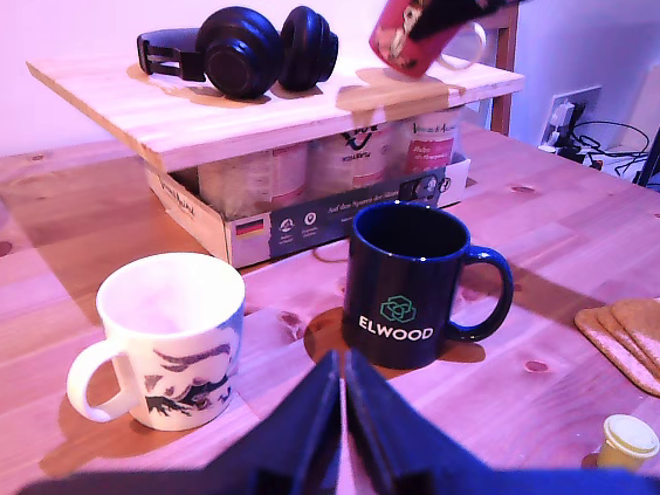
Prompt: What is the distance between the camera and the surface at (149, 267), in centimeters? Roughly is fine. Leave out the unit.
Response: 33

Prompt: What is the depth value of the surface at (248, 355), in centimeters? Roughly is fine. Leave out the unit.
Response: 39

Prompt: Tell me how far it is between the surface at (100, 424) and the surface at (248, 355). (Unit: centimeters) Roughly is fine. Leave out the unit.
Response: 11

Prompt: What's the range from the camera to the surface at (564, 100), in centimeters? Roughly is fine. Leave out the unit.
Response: 159

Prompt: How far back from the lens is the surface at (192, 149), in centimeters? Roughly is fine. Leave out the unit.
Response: 37

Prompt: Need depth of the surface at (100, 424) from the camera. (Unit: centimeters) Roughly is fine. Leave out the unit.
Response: 33

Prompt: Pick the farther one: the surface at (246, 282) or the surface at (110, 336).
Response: surface at (246, 282)

